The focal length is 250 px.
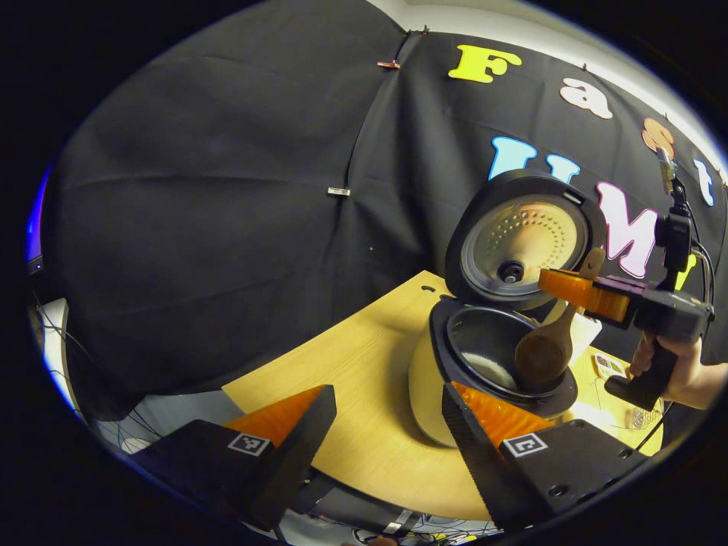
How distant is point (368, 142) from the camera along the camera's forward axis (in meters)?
0.85

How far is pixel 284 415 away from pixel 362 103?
3.488 feet

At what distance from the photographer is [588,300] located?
180mm

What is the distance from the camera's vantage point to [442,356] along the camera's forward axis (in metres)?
0.25

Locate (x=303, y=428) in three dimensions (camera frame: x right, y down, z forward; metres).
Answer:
(-0.031, 0.081, 0.089)

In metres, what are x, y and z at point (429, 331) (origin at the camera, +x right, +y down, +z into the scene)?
(0.086, 0.088, 0.303)

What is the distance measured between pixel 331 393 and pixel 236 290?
0.69 m

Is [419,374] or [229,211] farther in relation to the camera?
[229,211]

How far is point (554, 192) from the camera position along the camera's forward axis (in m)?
0.21

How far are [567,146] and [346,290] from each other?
1148mm

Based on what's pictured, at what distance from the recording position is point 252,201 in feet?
2.07

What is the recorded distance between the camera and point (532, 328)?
1.057ft

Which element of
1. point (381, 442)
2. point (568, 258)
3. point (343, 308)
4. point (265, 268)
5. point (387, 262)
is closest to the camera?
point (381, 442)

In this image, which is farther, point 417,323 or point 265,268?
point 265,268

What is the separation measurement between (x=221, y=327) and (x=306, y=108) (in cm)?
84.9

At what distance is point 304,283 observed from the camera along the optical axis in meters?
0.98

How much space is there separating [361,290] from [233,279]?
1.843 feet

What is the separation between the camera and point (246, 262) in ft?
2.32

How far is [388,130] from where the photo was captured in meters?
0.83

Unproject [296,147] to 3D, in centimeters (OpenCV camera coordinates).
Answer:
(-22.3, -44.9, 65.3)

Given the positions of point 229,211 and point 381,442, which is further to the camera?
point 229,211

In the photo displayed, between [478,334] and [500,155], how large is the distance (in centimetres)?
72.7

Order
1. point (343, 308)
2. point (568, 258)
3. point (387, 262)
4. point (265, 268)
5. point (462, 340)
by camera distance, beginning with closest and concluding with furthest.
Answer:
point (568, 258) → point (462, 340) → point (265, 268) → point (387, 262) → point (343, 308)
